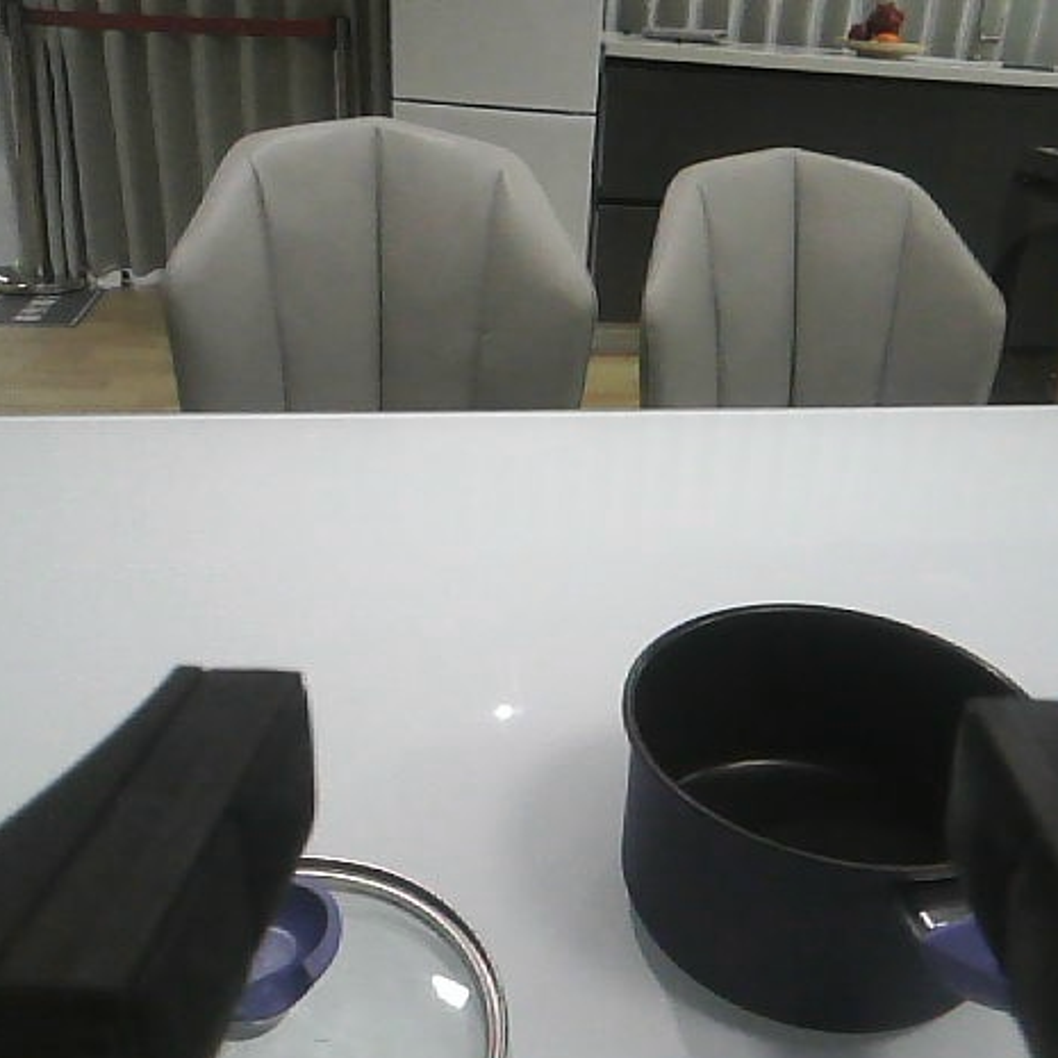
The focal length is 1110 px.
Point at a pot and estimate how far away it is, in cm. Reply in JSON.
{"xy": [786, 865], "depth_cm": 36.9}
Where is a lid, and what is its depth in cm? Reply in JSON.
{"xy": [406, 1011], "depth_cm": 40.1}
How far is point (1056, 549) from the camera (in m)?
0.804
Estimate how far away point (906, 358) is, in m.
1.430
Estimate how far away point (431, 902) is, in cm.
44.0
